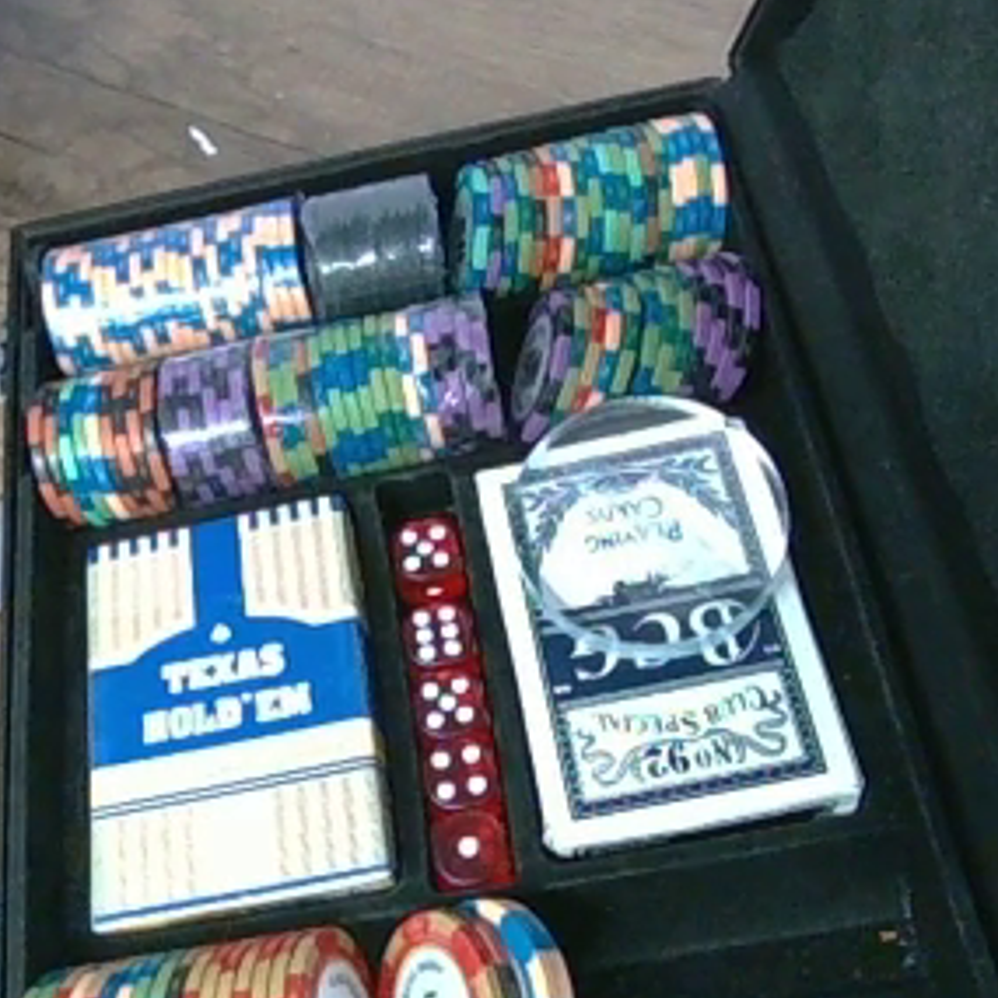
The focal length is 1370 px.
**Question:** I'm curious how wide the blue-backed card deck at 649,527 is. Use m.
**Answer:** 0.06 meters

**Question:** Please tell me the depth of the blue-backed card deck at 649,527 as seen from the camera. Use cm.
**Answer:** 31 centimeters

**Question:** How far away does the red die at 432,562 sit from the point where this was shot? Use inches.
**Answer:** 13 inches

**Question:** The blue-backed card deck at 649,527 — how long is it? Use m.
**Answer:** 0.09 meters

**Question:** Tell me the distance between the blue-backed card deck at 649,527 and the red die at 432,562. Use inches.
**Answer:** 2 inches

